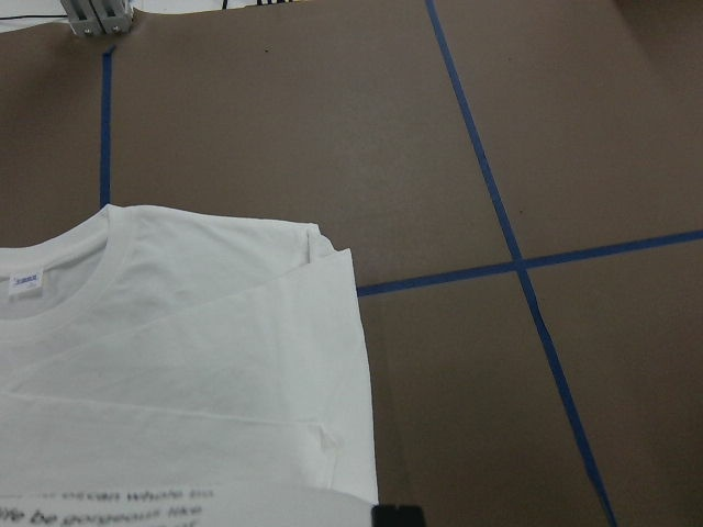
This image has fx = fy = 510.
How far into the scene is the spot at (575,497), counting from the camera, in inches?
16.2

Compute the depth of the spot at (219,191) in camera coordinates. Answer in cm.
52.2

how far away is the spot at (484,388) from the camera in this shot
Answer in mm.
445

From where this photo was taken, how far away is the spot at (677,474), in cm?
42.0

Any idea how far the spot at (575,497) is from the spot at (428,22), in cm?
54.9

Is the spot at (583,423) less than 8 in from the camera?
nope

